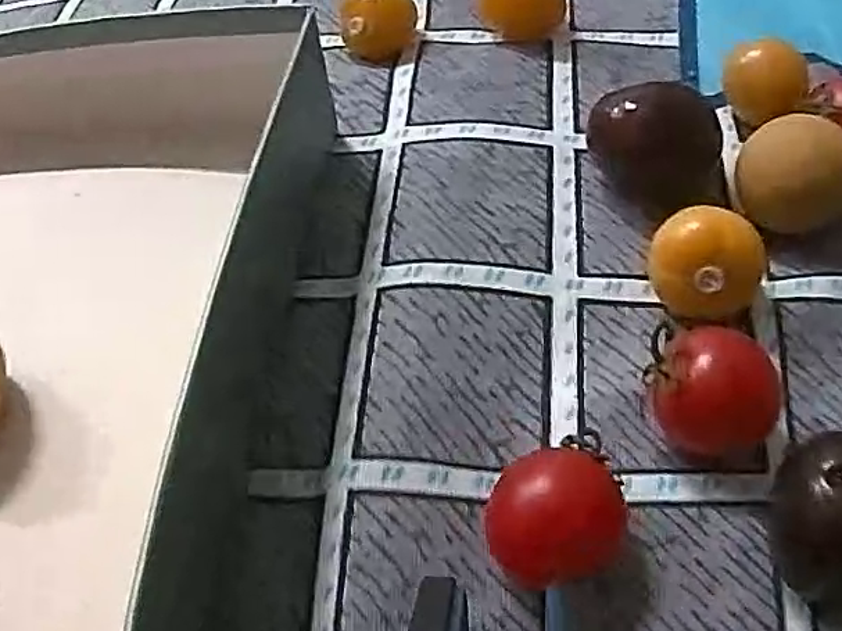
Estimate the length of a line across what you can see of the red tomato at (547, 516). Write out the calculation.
Actual size ≈ 2.2 cm
Edges: (483, 535), (624, 495)
Size in the image = √((624 - 483)² + (535 - 495)²) = 147 px
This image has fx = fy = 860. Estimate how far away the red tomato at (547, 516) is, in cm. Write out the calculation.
Depth = focal length × actual size / size in the image = 860 × 2.2 / 147 = 12.9 cm
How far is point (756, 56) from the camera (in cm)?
18.5
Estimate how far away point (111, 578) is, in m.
0.134
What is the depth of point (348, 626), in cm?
13.2
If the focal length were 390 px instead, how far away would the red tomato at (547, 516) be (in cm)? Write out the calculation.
Depth = focal length × actual size / size in the image = 390 × 2.2 / 147 = 5.8 cm
